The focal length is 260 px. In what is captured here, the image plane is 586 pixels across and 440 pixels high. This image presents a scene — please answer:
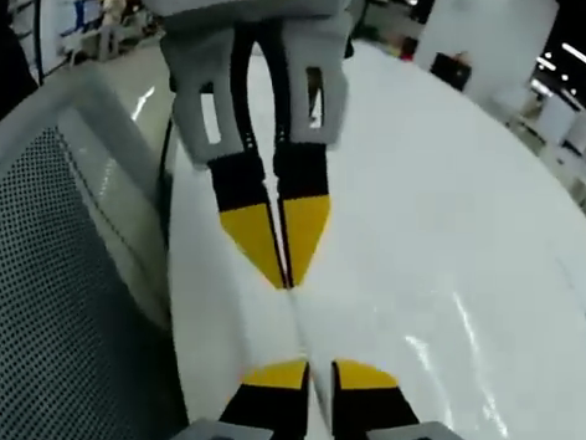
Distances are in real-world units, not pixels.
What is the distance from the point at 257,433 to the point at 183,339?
0.134 m

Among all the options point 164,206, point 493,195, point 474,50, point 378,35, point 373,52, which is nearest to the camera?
point 164,206

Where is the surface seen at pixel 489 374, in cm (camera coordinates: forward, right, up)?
(16.2, 18.0, -14.4)

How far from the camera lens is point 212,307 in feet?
0.597

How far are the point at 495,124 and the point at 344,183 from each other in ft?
3.147

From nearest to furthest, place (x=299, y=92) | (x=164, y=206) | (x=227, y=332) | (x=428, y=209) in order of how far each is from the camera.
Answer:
(x=299, y=92), (x=227, y=332), (x=164, y=206), (x=428, y=209)

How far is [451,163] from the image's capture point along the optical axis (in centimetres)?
40.7

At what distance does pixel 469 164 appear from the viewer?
0.428 m

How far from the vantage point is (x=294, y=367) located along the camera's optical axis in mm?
92

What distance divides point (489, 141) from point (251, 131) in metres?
0.784

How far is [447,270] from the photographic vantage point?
0.785ft

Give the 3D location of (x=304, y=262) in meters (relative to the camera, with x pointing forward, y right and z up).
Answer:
(0.124, 0.006, -0.020)

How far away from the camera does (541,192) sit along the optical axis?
47.1 cm

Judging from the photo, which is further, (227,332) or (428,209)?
(428,209)

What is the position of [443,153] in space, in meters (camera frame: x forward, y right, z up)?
(0.428, 0.281, 0.129)

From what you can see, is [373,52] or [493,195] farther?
[373,52]

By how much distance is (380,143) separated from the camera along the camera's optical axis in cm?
39.3

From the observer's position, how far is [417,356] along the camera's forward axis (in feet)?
0.573

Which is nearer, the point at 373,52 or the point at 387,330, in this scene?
the point at 387,330

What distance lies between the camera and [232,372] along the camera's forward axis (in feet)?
0.501

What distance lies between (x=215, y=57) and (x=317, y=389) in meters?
0.200

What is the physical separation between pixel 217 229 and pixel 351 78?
60.5 cm

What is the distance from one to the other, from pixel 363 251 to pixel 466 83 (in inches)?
98.70
